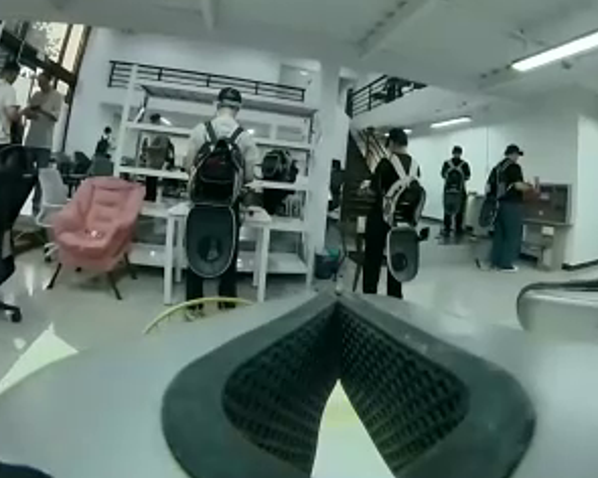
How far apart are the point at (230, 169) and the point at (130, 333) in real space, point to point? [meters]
~1.23 m.

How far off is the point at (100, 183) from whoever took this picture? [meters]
~2.51 m.

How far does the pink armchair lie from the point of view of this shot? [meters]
~2.44 m.

